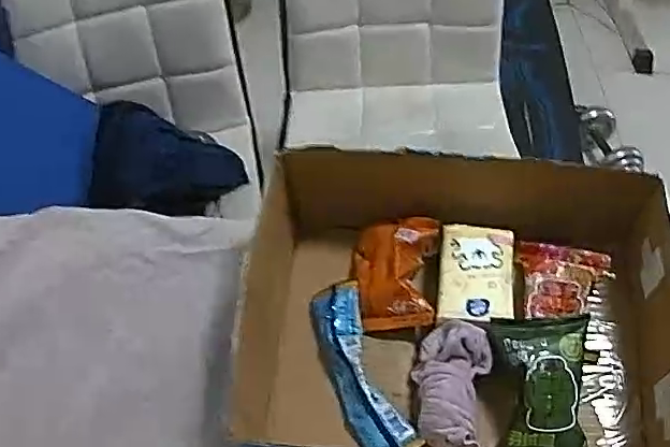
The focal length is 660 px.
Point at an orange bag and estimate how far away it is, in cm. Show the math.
Location: (393, 273)
Endpoints: (390, 333), (398, 221)
Size in the image = √((398 - 390)² + (333 - 221)²) = 112 px
Real size ≈ 10.2 cm
Depth = focal length · real size / size in the image = 660 · 10.2 / 112 = 60.1 cm
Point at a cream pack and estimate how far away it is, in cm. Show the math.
Location: (476, 273)
Endpoints: (438, 271), (516, 274)
Size in the image = √((516 - 438)² + (274 - 271)²) = 78 px
Real size ≈ 6.7 cm
Depth = focal length · real size / size in the image = 660 · 6.7 / 78 = 56.7 cm
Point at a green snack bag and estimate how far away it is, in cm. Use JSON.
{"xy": [543, 391], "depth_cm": 51.4}
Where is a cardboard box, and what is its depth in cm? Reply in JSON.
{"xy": [270, 359], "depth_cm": 53.8}
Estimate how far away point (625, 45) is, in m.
2.085
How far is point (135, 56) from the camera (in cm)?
100.5
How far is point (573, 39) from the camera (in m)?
2.081
